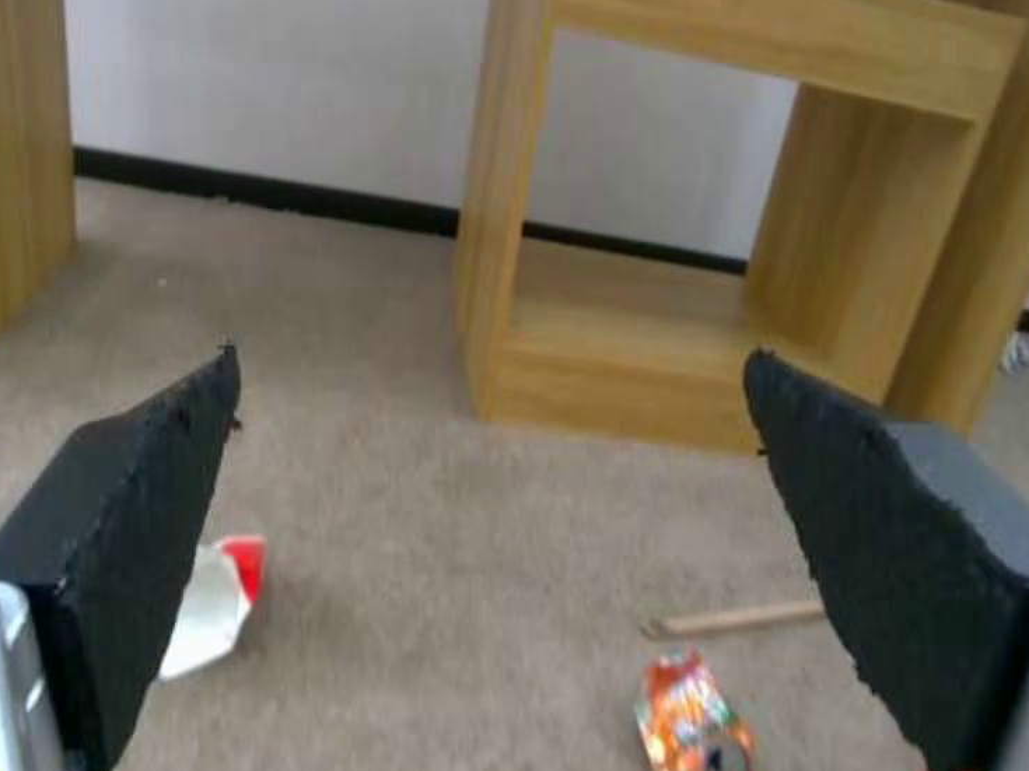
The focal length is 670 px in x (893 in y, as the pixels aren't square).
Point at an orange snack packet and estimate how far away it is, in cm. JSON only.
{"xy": [689, 743], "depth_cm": 53.2}
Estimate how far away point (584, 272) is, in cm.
113.3
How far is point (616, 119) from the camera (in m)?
1.376
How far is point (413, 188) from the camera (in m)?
1.395
